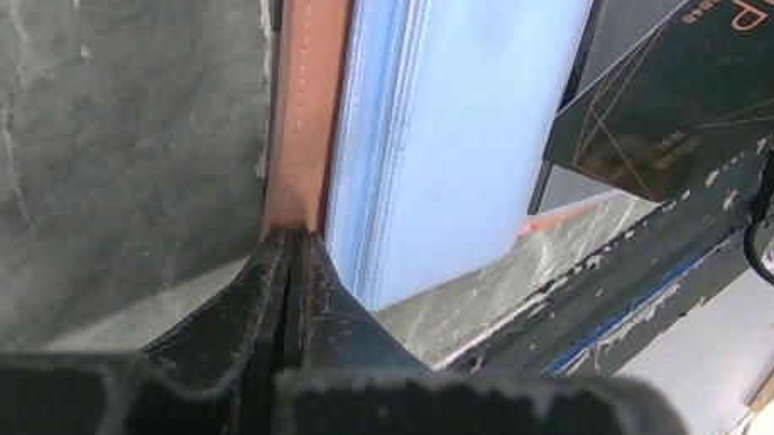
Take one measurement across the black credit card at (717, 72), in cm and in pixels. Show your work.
Actual size ≈ 3.9 cm
Edge pixels: (668, 15), (770, 133)
Size in pixels = √((770 − 668)² + (133 − 15)²) = 156 px
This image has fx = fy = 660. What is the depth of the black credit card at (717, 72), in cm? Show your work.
Depth = focal length × actual size / size in pixels = 660 × 3.9 / 156 = 16.5 cm
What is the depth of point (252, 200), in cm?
14.4
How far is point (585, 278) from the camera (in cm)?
27.2
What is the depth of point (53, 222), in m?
0.119
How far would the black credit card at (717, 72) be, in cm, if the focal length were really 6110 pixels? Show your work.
Depth = focal length × actual size / size in pixels = 6110 × 3.9 / 156 = 152.8 cm
